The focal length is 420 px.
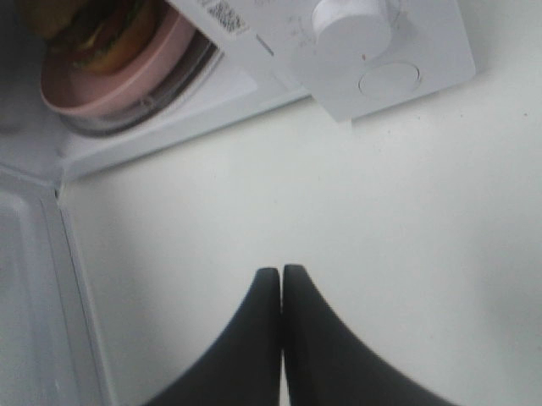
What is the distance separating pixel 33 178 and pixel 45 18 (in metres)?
0.158

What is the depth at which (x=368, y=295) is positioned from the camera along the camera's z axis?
0.852 ft

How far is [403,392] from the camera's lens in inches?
2.58

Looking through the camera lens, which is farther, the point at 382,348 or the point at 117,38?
the point at 117,38

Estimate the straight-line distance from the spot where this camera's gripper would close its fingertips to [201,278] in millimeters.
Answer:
216

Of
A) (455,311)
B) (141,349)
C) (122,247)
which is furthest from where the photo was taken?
(122,247)

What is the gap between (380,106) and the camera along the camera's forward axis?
27.5cm

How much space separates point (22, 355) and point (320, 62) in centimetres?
31.5

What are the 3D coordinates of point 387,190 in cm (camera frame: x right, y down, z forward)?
(7.7, 0.2, 28.2)

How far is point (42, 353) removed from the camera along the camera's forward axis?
0.342 metres

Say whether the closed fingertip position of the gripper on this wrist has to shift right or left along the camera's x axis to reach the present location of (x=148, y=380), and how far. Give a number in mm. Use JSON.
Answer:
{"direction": "left", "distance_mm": 91}

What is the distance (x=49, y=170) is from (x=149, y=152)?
0.345ft

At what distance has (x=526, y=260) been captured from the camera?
0.229 m

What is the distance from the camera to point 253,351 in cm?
7.6

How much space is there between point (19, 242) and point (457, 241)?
0.363 metres

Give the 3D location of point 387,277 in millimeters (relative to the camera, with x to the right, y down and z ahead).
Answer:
(70, 55, 259)

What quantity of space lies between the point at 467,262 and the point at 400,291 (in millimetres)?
41

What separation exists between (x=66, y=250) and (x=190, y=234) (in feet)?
0.474

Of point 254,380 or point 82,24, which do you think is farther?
point 82,24

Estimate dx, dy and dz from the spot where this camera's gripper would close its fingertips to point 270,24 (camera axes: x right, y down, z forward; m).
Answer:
(-0.001, -0.112, 0.090)

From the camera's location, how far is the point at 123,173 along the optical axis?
0.426 m

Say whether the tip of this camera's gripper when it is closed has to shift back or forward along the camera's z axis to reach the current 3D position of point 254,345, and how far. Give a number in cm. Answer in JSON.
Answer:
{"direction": "back", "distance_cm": 4.2}

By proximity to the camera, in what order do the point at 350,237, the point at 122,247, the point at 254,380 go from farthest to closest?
the point at 122,247 → the point at 350,237 → the point at 254,380

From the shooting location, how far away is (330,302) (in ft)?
0.884

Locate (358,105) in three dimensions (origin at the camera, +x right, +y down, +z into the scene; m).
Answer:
(0.056, -0.053, 0.273)

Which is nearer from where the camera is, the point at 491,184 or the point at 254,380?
the point at 254,380

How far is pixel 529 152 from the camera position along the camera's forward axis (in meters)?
0.250
